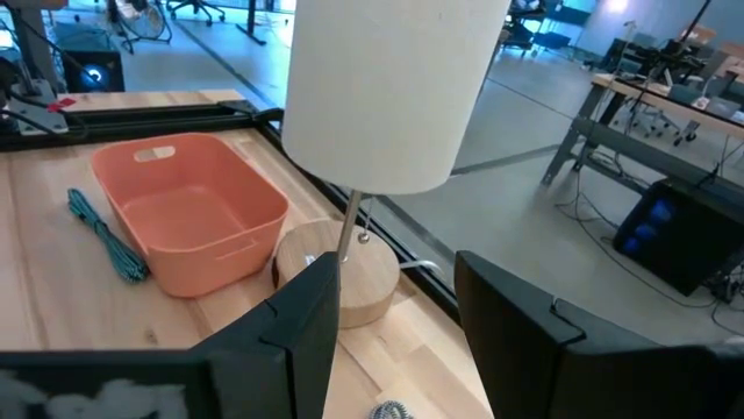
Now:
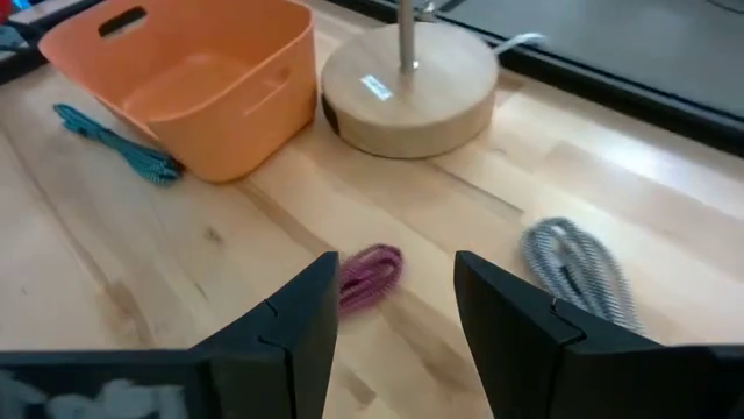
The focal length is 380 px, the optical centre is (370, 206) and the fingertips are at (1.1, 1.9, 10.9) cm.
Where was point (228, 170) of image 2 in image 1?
[185, 290]
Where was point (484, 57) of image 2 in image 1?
[392, 268]
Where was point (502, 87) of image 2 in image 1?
[401, 291]
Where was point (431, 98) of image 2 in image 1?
[346, 288]
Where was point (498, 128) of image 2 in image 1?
[387, 321]
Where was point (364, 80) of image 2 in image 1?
[307, 258]
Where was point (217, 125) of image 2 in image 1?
[196, 262]
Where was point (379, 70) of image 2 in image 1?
[320, 254]
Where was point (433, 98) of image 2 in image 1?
[347, 288]
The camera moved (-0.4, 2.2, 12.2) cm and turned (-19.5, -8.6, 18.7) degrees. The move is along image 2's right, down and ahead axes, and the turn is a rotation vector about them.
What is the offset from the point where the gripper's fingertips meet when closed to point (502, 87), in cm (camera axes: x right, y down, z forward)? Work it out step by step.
Same point in image 1: (401, 291)
Lens distortion: small
Corrected for the turn = (401, 291) rotated by (19.5, 8.6, -18.7) degrees = (463, 138)
Shift in y = 138 - 87 = 51 px
Pixels from centre = 138 - 206 = -68 px
Depth = (focal length * move down - pixels from centre * move ahead) / shift = (380 * 2.2 - (-68) * 12.2) / 51 = (836 - (-829.6)) / 51 = 1665.6 / 51 = 32.7 cm
Right of the camera ≈ 11.5 cm
Down from the camera ≈ -10.3 cm
Offset = (right, down, depth) - fingertips = (11.5, -10.3, 32.7) - (1.1, 1.9, 10.9) = (10.4, -12.2, 21.8) cm
If I closed now, would that point be between the fingertips? no
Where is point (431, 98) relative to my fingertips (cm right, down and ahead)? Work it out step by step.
Same point in image 1: (346, 288)
Lens distortion: small
Corrected for the turn = (346, 288) rotated by (19.5, 8.6, -18.7) degrees = (409, 153)
Shift in y = 153 - 98 = 55 px
Pixels from centre = 153 - 206 = -53 px
Depth = (focal length * move down - pixels from centre * move ahead) / shift = (380 * 2.2 - (-53) * 12.2) / 55 = (836 - (-646.6)) / 55 = 1482.6 / 55 = 27.0 cm
Right of the camera = (x - centre x) * depth / focal length = (431 - 370) * 27.0 / 380 = 4.3 cm
Down from the camera = (y - centre y) * depth / focal length = (98 - 206) * 27.0 / 380 = -7.7 cm
Offset = (right, down, depth) - fingertips = (4.3, -7.7, 27.0) - (1.1, 1.9, 10.9) = (3.2, -9.6, 16.1) cm
If I closed now, would that point be between the fingertips? no
